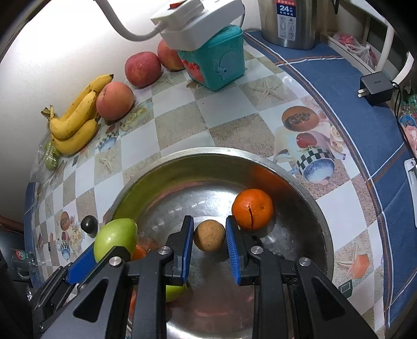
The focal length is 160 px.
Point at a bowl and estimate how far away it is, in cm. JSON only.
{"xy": [308, 201], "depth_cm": 11.0}
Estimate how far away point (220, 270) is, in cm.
14.1
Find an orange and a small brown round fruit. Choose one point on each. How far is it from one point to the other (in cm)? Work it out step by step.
Orange: at (252, 209), depth ~ 12.3 cm
Small brown round fruit: at (210, 235), depth ~ 11.6 cm
Gap across the image ~ 3.9 cm
Depth gap = 12.3 - 11.6 = 0.7 cm
Distance = sqrt(gap across the image**2 + depth gap**2) = sqrt(3.9**2 + 0.7**2) = 4.0 cm
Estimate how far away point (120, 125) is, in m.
0.241
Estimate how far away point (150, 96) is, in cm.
24.5
